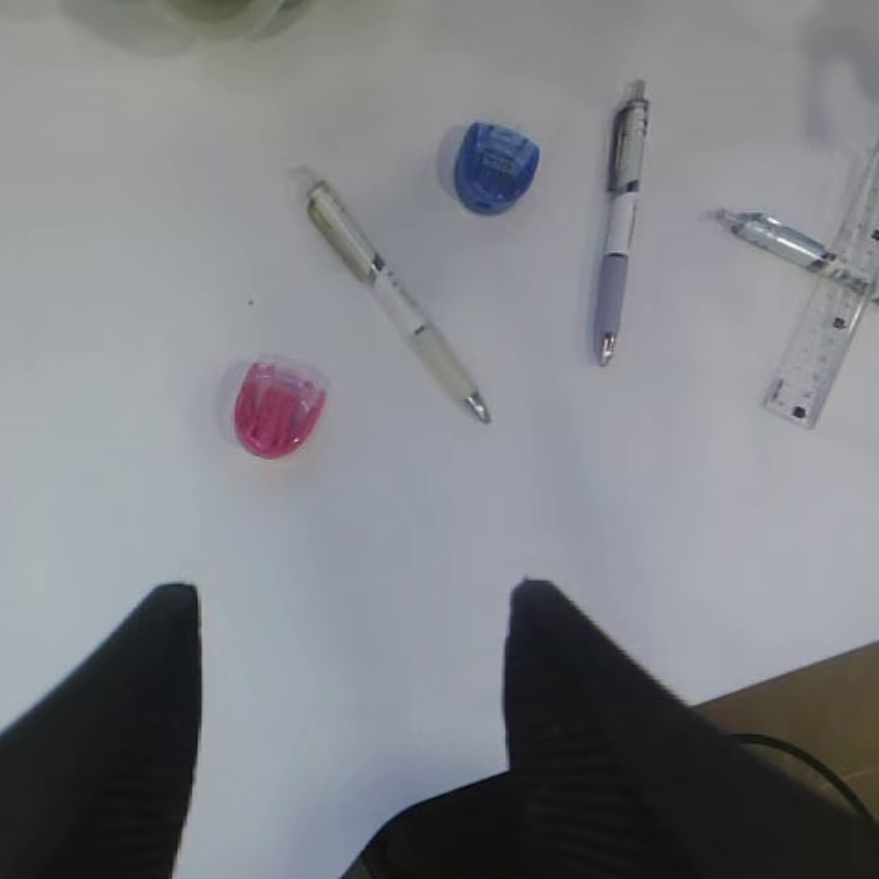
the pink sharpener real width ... 4.0 cm
